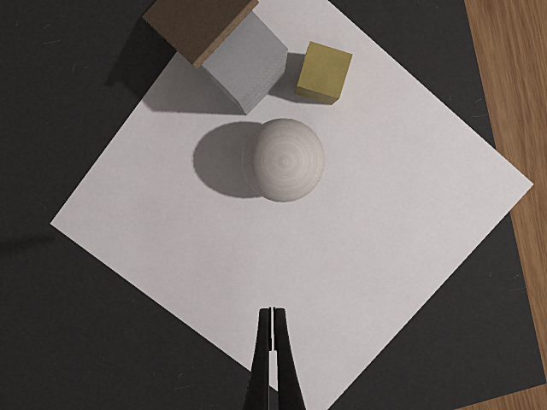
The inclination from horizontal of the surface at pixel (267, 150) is 25°.
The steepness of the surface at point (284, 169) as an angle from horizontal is 9°.
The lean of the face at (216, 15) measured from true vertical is 44°.
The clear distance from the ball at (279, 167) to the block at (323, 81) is 26 millimeters.
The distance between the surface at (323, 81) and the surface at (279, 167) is 81 millimeters.
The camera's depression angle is 82°.
